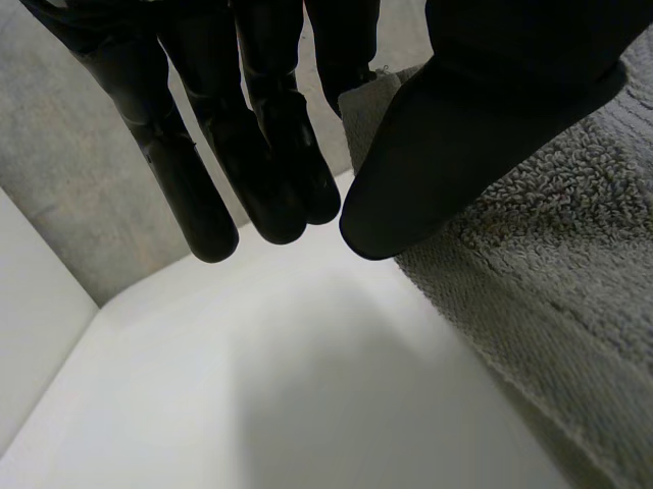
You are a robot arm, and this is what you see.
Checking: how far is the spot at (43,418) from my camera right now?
32.9 cm
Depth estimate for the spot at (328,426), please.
19.2 cm
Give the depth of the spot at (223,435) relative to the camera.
21.8 cm
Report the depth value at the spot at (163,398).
27.4 cm
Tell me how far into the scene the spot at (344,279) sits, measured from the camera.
30.8 cm
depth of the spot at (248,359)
27.2 cm
